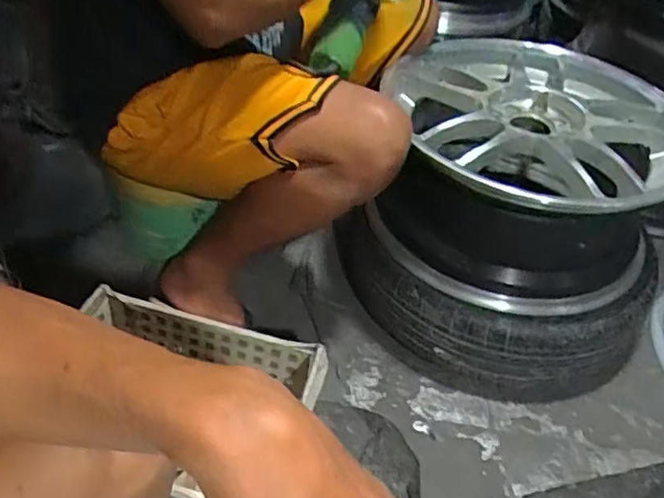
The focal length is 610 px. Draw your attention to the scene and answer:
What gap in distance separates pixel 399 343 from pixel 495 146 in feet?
1.158

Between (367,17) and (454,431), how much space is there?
2.163ft

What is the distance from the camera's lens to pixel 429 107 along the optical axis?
39.28 inches

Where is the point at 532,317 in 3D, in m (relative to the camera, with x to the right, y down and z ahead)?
(0.284, 0.097, 0.863)

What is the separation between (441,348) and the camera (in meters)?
0.916

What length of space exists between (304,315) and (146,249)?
0.331 meters

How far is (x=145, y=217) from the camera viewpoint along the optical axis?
110.0cm

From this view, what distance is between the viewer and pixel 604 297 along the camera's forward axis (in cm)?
87.9

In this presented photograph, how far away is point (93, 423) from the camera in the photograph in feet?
0.840

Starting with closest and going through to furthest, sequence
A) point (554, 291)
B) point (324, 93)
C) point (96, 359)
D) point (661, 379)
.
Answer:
point (96, 359) < point (324, 93) < point (554, 291) < point (661, 379)

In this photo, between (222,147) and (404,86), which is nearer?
(222,147)

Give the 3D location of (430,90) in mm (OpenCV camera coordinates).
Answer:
(154, -248, 952)

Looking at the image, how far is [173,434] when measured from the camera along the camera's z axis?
22.5 cm

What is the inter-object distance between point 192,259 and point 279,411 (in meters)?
0.853

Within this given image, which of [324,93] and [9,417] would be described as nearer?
[9,417]

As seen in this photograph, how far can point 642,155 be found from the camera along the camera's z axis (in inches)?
36.16

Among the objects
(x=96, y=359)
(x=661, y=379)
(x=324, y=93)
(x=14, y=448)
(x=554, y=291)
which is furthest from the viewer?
(x=661, y=379)

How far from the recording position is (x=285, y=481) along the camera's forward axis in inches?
8.55

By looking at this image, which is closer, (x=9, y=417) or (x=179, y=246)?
(x=9, y=417)

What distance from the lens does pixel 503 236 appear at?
33.57 inches

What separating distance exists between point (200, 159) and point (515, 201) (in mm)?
404

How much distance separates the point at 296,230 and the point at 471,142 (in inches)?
11.23

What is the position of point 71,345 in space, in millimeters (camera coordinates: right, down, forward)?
(-115, 43, 267)
